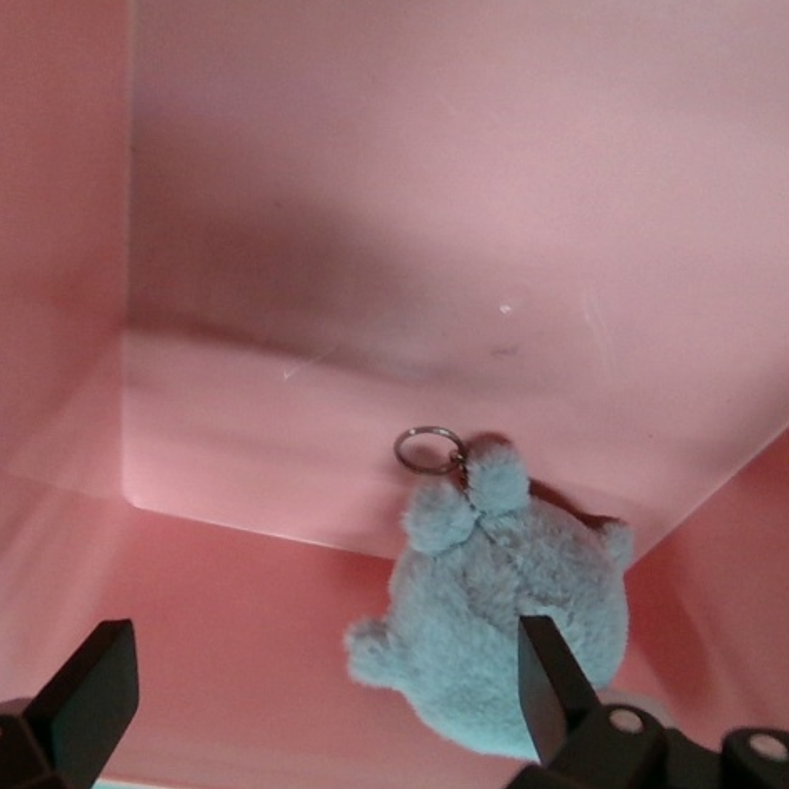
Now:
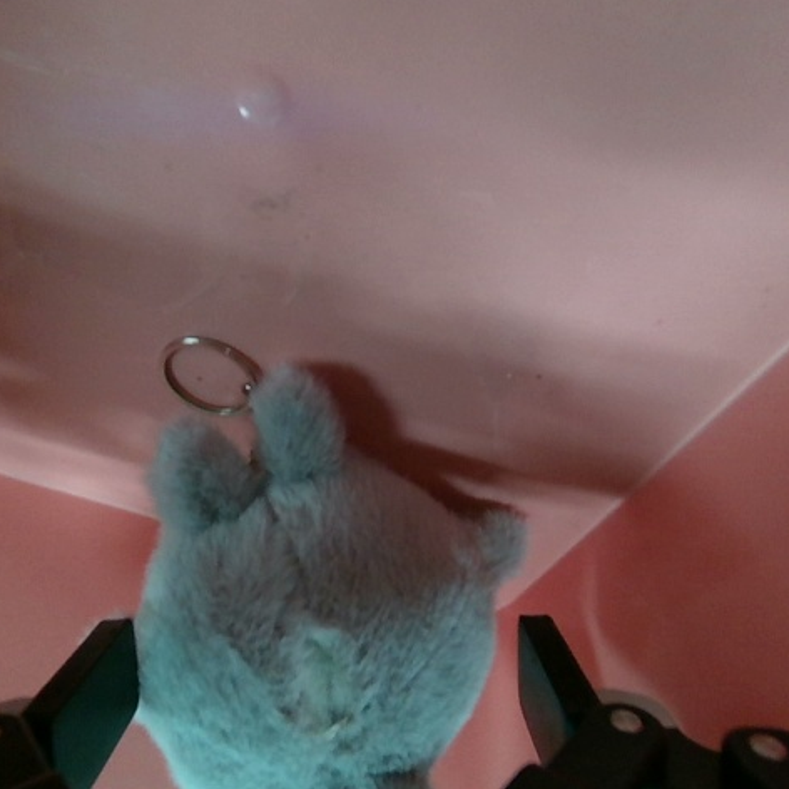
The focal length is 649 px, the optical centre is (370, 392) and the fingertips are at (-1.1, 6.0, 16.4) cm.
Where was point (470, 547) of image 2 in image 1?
[604, 548]
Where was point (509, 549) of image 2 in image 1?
[622, 548]
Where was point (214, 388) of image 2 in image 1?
[429, 457]
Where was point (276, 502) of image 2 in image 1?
[490, 530]
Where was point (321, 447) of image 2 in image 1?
[519, 492]
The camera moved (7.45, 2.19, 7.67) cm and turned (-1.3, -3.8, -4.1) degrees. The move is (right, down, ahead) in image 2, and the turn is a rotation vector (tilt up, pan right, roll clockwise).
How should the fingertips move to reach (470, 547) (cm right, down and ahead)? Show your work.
Same point in image 1: (604, 548)
Lens distortion: small
With the camera's turn undone = (604, 548) rotated by (1.3, 3.8, 4.1) degrees = (641, 555)
Shift in x = 641 - 470 = 171 px
Pixels from centre = 641 - 370 = 271 px
Depth = (focal length · move right - pixels from centre · move ahead) / shift = (649 · 7.45 - 271 · 7.67) / 171 = (4835.05 - 2078.57) / 171 = 2756.48 / 171 = 16.1 cm
Right of the camera = (x - centre x) · depth / focal length = (470 - 370) · 16.1 / 649 = 2.5 cm
Down from the camera = (y - centre y) · depth / focal length = (547 - 392) · 16.1 / 649 = 3.8 cm
Offset = (right, down, depth) - fingertips = (2.5, 3.8, 16.1) - (-1.1, 6.0, 16.4) = (3.6, -2.2, -0.3) cm
Would closing now pinch that exact spot? no
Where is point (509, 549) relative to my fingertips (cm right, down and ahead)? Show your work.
Same point in image 1: (622, 548)
Lens distortion: small
With the camera's turn undone = (622, 548) rotated by (1.3, 3.8, 4.1) degrees = (660, 556)
Shift in x = 660 - 509 = 151 px
Pixels from centre = 660 - 370 = 290 px
Depth = (focal length · move right - pixels from centre · move ahead) / shift = (649 · 7.45 - 290 · 7.67) / 151 = (4835.05 - 2224.3) / 151 = 2610.75 / 151 = 17.3 cm
Right of the camera = (x - centre x) · depth / focal length = (509 - 370) · 17.3 / 649 = 3.7 cm
Down from the camera = (y - centre y) · depth / focal length = (549 - 392) · 17.3 / 649 = 4.2 cm
Offset = (right, down, depth) - fingertips = (3.7, 4.2, 17.3) - (-1.1, 6.0, 16.4) = (4.8, -1.8, 0.9) cm
Would closing now pinch that exact spot? maybe
